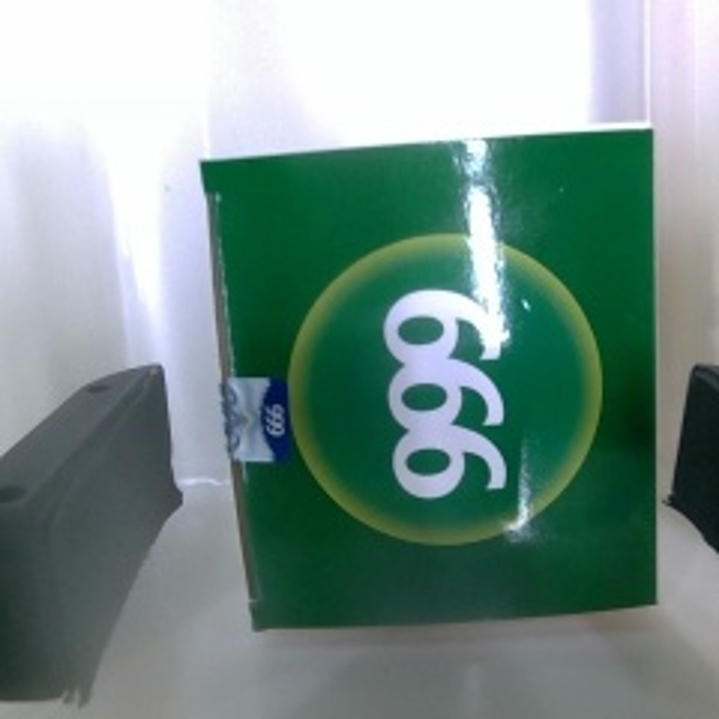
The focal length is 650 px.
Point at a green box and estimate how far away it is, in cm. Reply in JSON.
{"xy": [435, 268], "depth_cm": 10.8}
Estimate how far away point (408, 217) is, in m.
0.107
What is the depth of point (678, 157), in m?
0.188
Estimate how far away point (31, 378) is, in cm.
20.2
